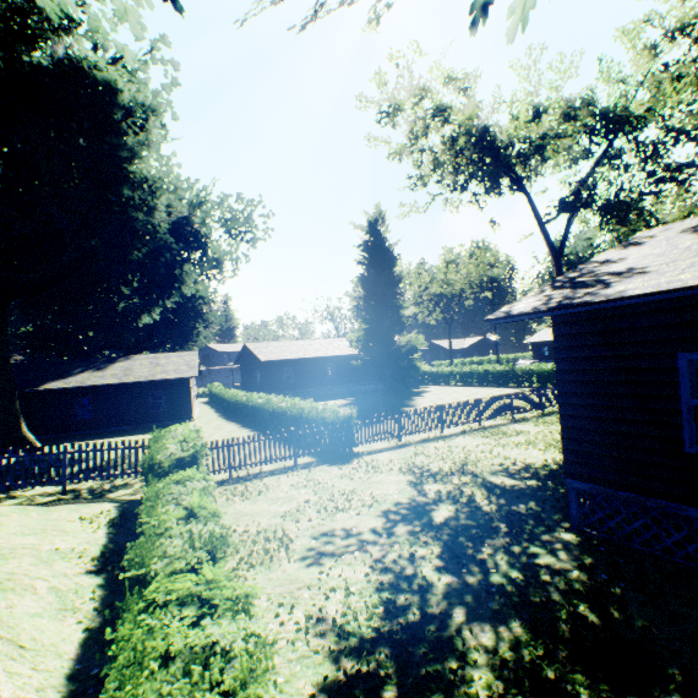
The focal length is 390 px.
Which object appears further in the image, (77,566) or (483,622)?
(77,566)

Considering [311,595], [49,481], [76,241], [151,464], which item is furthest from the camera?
[76,241]

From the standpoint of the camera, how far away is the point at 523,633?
526cm

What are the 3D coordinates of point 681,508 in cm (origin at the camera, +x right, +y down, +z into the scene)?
(533, 259, 643)

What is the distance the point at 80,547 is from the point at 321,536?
16.1 feet

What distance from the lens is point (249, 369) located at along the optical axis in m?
45.7

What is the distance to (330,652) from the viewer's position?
16.6 ft

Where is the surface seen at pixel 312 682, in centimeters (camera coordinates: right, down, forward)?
(-44, 400, 456)

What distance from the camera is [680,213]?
40.2 metres

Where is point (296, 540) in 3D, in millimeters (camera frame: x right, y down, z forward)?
(-1161, 4231, 8456)

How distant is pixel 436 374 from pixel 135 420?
32.9 metres

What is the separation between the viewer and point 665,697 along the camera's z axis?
420 cm

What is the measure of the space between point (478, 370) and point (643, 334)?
36734 millimetres

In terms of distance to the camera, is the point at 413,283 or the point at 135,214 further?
the point at 413,283

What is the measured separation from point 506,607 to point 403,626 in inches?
63.5

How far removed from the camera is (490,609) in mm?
5797

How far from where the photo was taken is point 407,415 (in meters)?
17.9

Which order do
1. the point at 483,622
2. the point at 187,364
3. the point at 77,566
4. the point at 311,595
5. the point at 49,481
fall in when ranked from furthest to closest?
1. the point at 187,364
2. the point at 49,481
3. the point at 77,566
4. the point at 311,595
5. the point at 483,622

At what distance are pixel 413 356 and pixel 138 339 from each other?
3369 cm

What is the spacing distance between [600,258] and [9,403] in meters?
29.1

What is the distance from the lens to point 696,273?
5.63 metres

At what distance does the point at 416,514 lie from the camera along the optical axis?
942 centimetres

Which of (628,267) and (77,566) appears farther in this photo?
(628,267)
